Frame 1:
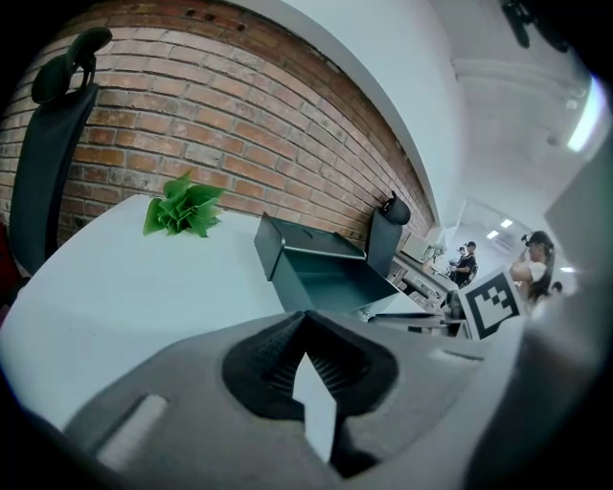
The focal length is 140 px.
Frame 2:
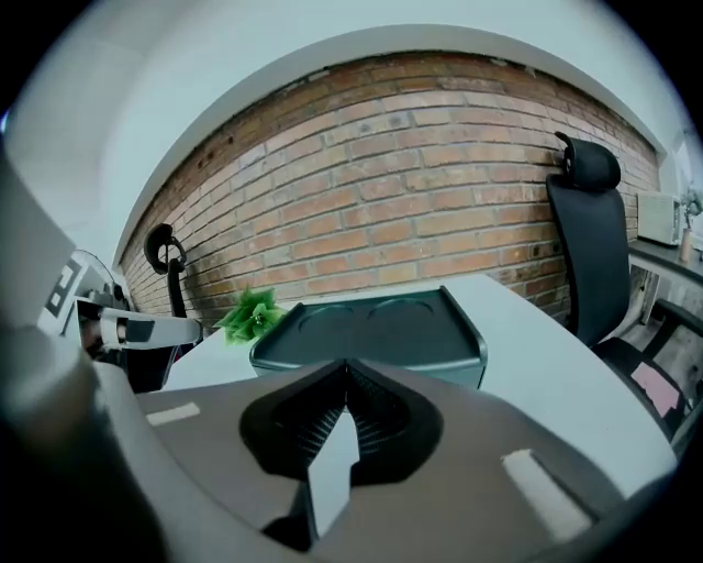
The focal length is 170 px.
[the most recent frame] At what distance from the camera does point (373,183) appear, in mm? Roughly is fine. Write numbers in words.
Three hundred ninety-six millimetres

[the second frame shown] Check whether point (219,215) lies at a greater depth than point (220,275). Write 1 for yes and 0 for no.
0

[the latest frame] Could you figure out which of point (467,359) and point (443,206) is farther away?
Point (443,206)

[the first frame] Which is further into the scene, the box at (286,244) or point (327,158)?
Point (327,158)

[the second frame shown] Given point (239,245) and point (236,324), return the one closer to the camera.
Point (236,324)

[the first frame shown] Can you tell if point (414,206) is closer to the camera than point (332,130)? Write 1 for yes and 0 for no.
0

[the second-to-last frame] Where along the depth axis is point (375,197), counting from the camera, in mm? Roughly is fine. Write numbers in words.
Eight hundred forty-one millimetres

